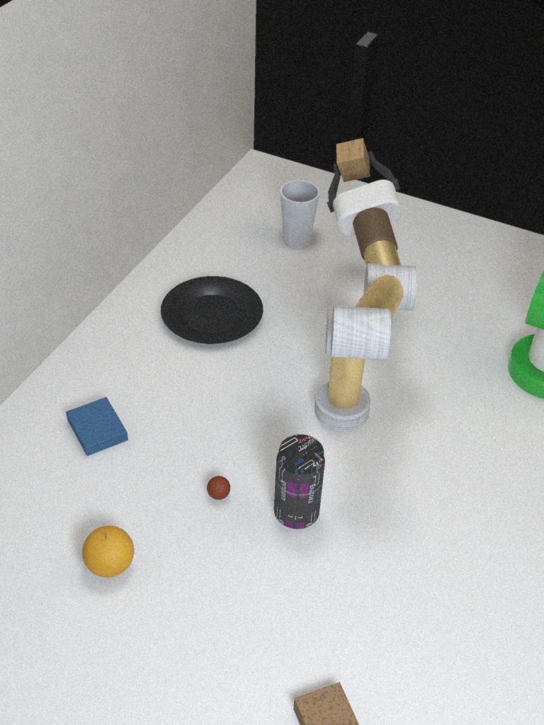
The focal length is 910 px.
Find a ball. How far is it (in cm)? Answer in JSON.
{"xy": [218, 488], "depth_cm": 127.2}
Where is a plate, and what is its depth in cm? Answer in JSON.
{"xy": [212, 309], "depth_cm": 157.6}
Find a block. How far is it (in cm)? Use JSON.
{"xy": [353, 160], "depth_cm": 145.3}
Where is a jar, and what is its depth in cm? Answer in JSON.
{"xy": [299, 481], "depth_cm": 118.2}
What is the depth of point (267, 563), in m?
1.223
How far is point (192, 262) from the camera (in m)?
1.673
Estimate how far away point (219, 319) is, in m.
1.558
